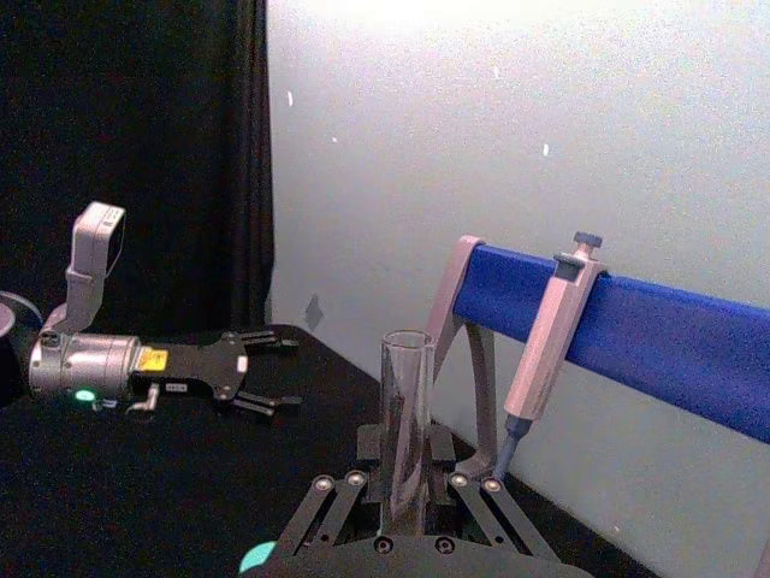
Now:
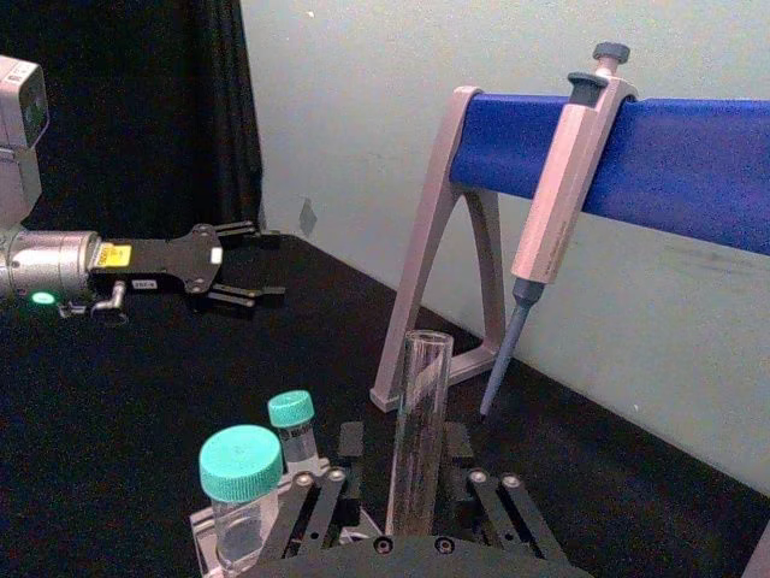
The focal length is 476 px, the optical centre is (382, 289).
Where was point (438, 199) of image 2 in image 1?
[443, 326]
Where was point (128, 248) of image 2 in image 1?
[164, 353]
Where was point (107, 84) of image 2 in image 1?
[143, 182]
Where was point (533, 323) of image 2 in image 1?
[523, 438]
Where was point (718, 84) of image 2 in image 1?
[676, 256]
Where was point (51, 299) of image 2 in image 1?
[91, 396]
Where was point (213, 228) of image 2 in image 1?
[239, 336]
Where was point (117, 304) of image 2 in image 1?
[152, 406]
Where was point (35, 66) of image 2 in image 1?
[121, 211]
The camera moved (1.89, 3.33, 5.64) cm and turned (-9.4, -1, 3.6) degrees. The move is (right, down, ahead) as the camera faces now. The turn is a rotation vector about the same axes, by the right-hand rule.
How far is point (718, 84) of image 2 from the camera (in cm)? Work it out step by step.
Match in image 1: (676, 256)
Lens distortion: small
With the camera's turn undone = (676, 256) rotated by (9.4, 1, -3.6) degrees = (691, 155)
Shift in y = 155 − 84 = 71 px
Pixels from centre = 155 − 289 = -134 px
Depth = (focal length × move down − pixels from centre × move ahead) ÷ shift = (476 × 3.33 − (-134) × 5.64) ÷ 71 = (1585.08 − (-755.76)) ÷ 71 = 2340.84 ÷ 71 = 33.0 cm
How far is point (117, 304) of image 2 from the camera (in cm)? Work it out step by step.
Match in image 1: (152, 406)
Lens distortion: small
With the camera's turn undone = (152, 406) rotated by (9.4, 1, -3.6) degrees = (174, 338)
Shift in x = 174 − 117 = 57 px
Pixels from centre = 174 − 382 = -208 px
Depth = (focal length × move right − pixels from centre × move ahead) ÷ shift = (476 × 1.89 − (-208) × 5.64) ÷ 57 = (899.64 − (-1173.12)) ÷ 57 = 2072.76 ÷ 57 = 36.4 cm
